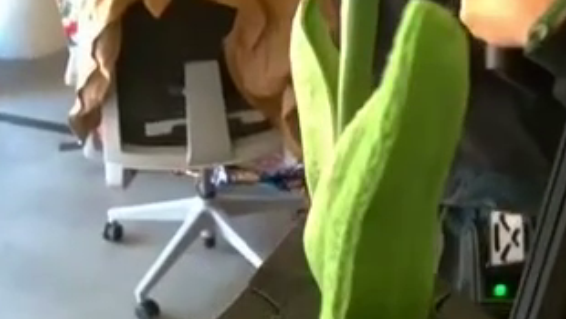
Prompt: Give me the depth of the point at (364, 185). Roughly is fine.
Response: From where the picture was taken, the point at (364, 185) is about 6 centimetres away.

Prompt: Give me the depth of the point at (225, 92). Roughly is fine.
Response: From where the picture was taken, the point at (225, 92) is about 154 centimetres away.

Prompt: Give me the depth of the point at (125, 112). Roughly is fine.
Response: From where the picture was taken, the point at (125, 112) is about 156 centimetres away.

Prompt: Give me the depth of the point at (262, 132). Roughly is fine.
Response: From where the picture was taken, the point at (262, 132) is about 160 centimetres away.

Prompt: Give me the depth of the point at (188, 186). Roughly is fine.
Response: From where the picture was taken, the point at (188, 186) is about 245 centimetres away.

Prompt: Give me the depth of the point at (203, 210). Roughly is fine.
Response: From where the picture was taken, the point at (203, 210) is about 207 centimetres away.

